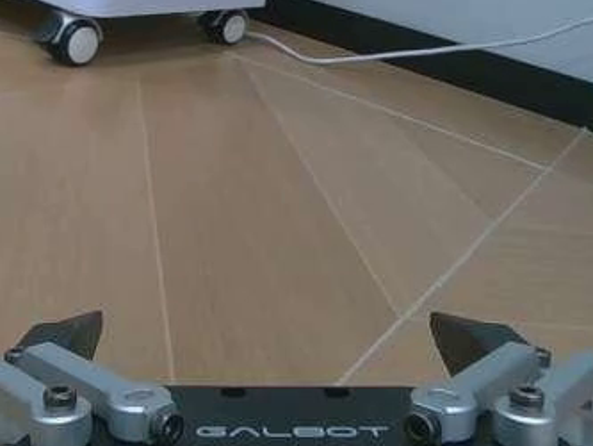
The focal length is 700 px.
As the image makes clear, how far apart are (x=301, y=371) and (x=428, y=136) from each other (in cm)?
46.9

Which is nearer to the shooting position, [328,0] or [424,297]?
[424,297]

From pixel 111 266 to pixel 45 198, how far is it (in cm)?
9.0

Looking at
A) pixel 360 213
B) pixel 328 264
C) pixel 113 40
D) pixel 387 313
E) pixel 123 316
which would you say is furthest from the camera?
pixel 113 40

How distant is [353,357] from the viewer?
1.244 ft

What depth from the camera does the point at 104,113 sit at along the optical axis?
24.26 inches

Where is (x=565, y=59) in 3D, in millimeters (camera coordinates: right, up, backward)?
(353, 216, -937)

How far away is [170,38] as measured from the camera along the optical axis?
910 mm

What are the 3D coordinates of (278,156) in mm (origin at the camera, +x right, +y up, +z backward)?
(-17, 60, -617)

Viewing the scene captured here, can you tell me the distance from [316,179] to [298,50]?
1.575 feet

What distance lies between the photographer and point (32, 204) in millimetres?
440

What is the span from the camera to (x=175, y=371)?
33.3 centimetres

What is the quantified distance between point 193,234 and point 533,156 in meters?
0.47

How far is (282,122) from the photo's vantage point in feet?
2.30

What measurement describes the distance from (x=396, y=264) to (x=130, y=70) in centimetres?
41.3

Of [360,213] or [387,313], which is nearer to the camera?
[387,313]

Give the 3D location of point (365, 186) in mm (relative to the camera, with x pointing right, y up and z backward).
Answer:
(58, 32, -600)

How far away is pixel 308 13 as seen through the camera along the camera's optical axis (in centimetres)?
109.6

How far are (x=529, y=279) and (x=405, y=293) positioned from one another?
114 millimetres

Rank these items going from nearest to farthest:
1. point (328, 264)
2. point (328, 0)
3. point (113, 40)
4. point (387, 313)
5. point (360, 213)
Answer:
1. point (387, 313)
2. point (328, 264)
3. point (360, 213)
4. point (113, 40)
5. point (328, 0)

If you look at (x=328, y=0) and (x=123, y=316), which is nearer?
(x=123, y=316)

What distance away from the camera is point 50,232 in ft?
1.36

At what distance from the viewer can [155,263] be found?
0.41 meters
